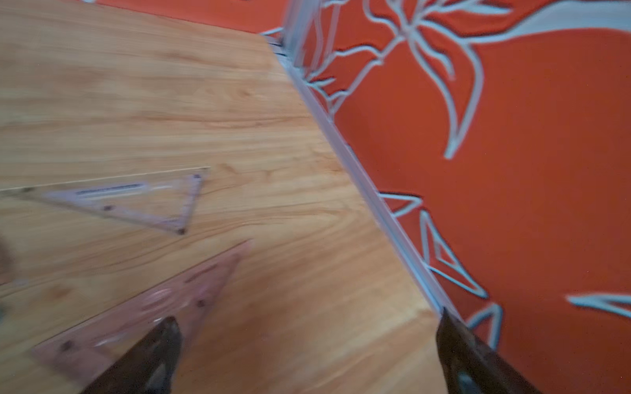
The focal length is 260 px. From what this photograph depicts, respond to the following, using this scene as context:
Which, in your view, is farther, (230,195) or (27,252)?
(230,195)

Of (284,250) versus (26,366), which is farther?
(284,250)

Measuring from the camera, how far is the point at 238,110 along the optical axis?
1.017 ft

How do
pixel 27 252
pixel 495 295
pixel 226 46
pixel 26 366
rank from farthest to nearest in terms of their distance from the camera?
1. pixel 226 46
2. pixel 495 295
3. pixel 27 252
4. pixel 26 366

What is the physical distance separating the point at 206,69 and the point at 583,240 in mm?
429

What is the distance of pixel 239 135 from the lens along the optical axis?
0.285 meters

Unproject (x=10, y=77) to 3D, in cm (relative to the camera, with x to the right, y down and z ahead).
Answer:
(-25.8, -9.5, 21.0)

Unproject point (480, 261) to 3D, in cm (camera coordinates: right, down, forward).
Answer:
(18.5, 6.7, 30.8)

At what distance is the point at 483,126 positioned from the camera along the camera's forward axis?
28.1 centimetres

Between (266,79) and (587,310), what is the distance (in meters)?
0.419

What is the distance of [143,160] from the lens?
220 millimetres

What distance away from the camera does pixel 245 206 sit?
9.37 inches

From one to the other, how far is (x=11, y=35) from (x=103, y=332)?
0.927ft

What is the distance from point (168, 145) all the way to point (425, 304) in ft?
0.914

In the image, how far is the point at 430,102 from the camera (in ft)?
1.046

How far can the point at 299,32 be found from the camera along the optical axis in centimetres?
49.0

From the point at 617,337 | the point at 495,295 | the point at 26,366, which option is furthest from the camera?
the point at 495,295

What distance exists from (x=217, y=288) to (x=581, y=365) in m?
0.329

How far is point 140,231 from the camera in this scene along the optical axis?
0.188 meters

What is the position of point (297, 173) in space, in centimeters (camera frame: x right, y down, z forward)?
(-2.1, -2.5, 29.0)

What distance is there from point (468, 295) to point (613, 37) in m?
0.259

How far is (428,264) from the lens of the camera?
35.7cm

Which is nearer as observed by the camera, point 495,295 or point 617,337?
point 617,337
